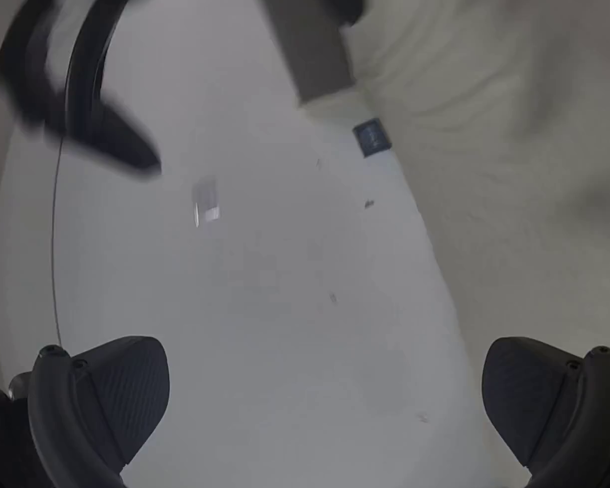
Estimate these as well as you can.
How far from the camera would you say the surface at (x=547, y=65) is? No need to be exact. Spell it out. -> eighteen centimetres
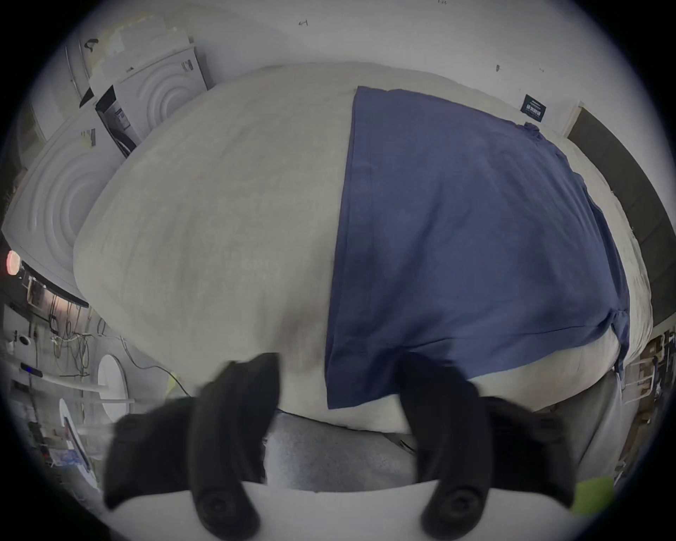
How far from the camera would you say the surface at (x=227, y=222) is? No need to be exact. Spell it out. -> seventeen centimetres
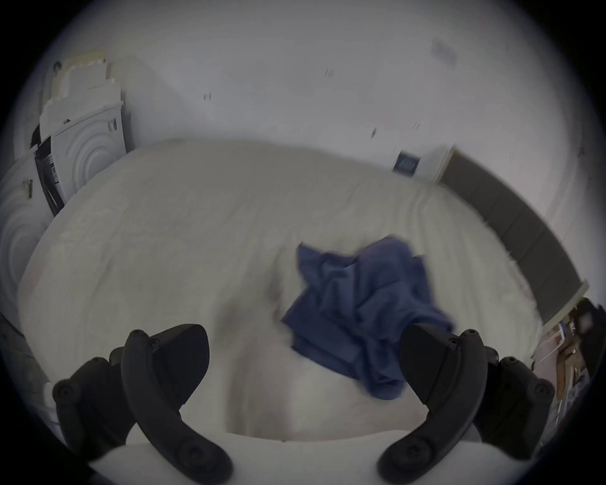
How far from the camera would you say the surface at (x=195, y=285) is? No need to be exact. Spell it out. -> twenty-three centimetres
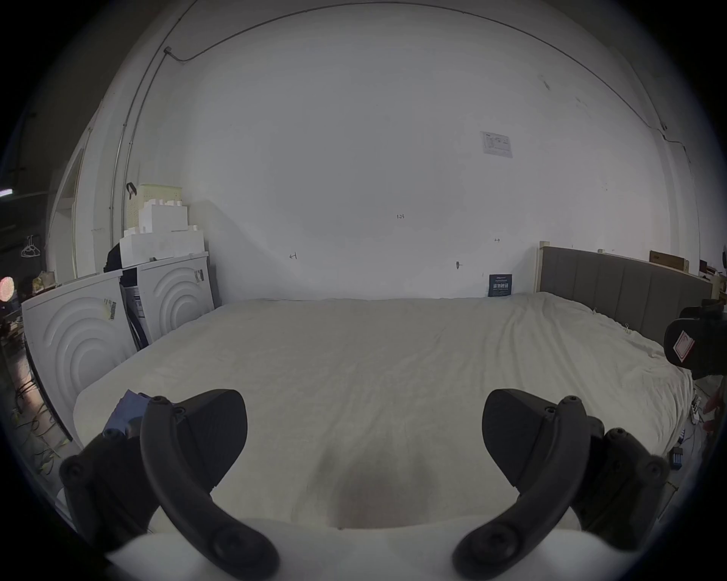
How far from the camera would you say the surface at (x=397, y=239) is? No need to be exact. Spell it out. -> one hundred nineteen centimetres
